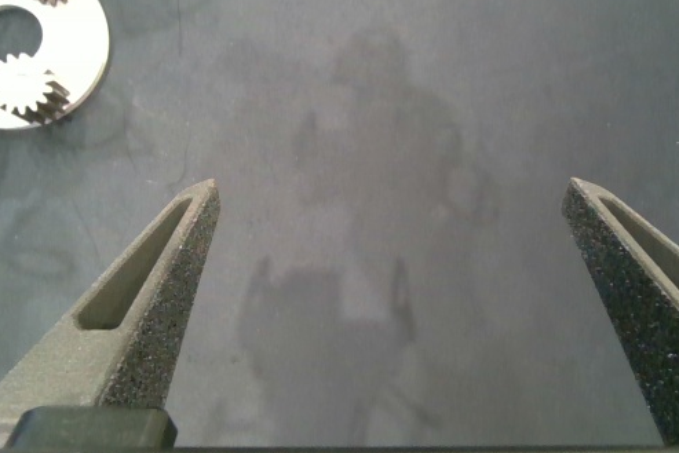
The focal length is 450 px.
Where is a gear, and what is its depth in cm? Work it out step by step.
Pixel: (33, 97)
Edges: (11, 112), (41, 71)
Apparent span = √((41 - 11)² + (112 - 71)²) = 51 px
True span ≈ 3.5 cm
Distance = focal length × true span / apparent span = 450 × 3.5 / 51 = 30.9 cm
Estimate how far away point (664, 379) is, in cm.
8.5
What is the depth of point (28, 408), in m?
0.062
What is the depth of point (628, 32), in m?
0.397
